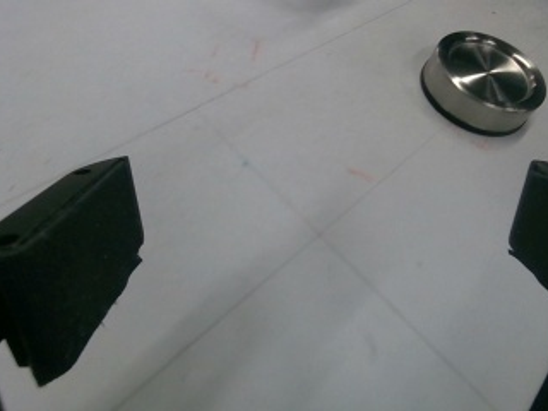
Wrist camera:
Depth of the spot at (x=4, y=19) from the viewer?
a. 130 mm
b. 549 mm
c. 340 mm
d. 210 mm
d
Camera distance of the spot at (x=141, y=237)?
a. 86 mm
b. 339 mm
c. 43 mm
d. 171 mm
a
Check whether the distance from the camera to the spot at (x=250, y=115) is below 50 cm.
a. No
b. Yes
b
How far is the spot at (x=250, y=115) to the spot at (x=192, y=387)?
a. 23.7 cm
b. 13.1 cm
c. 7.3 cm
b
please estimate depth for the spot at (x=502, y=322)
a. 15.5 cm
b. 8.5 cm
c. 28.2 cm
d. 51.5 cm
a
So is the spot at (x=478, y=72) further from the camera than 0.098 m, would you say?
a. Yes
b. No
a
